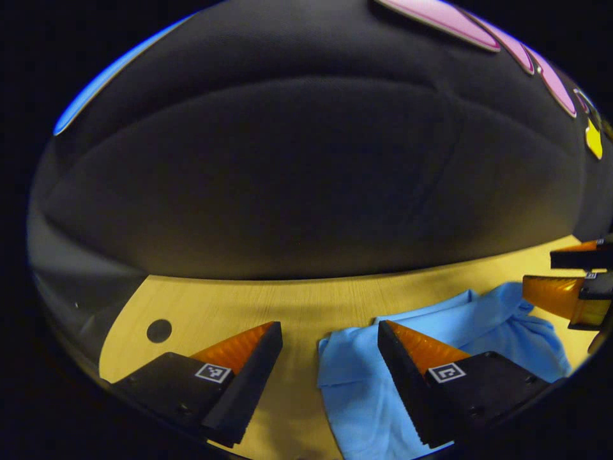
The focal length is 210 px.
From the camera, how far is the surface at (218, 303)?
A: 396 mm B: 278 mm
B
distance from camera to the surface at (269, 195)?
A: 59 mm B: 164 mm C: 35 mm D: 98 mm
B
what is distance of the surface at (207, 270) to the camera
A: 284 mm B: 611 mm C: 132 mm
A
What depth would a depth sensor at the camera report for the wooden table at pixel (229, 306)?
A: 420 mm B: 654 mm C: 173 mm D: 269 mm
D
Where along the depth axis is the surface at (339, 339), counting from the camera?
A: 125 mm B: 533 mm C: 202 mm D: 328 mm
C
